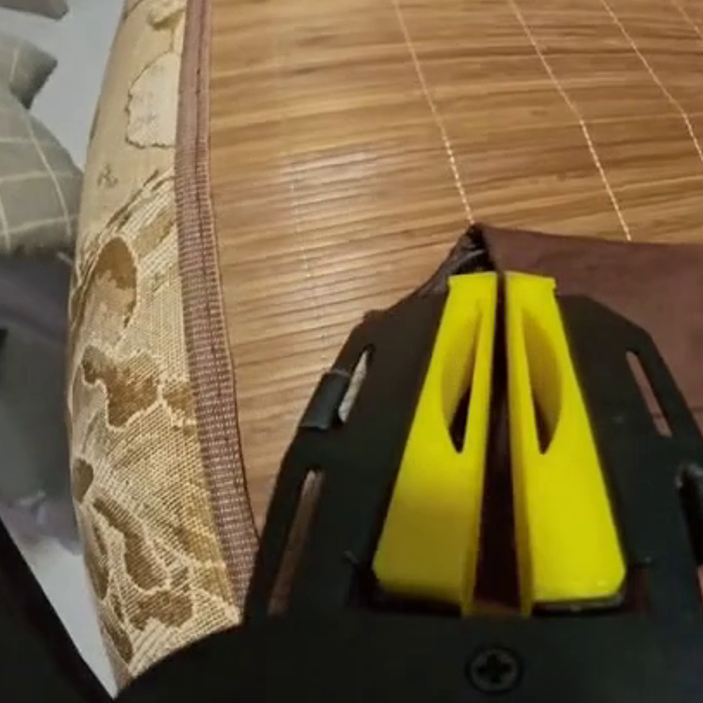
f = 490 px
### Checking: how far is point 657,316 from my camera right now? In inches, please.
Somewhere near 7.0 in.

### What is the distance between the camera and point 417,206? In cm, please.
Roughly 20.8 cm.

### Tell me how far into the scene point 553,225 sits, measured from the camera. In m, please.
About 0.204 m from the camera.

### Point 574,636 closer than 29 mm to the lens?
no

